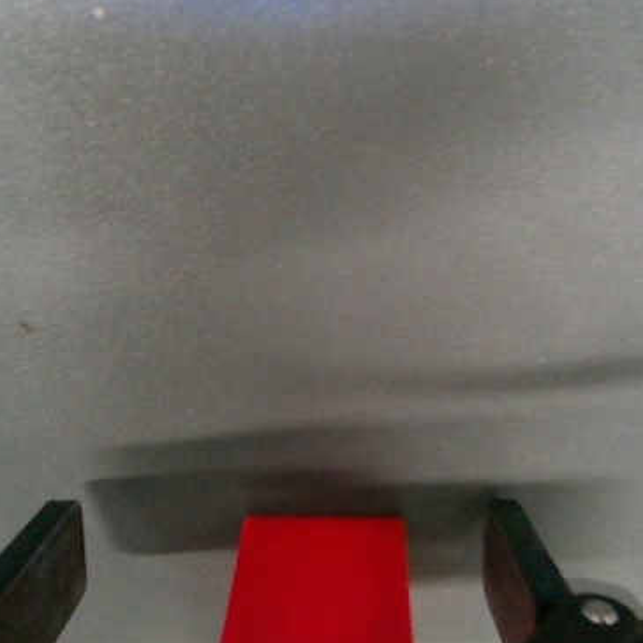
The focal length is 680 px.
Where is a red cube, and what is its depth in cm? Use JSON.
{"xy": [319, 608], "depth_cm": 12.7}
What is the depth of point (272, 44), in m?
0.108
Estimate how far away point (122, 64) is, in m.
0.110
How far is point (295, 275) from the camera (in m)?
0.124
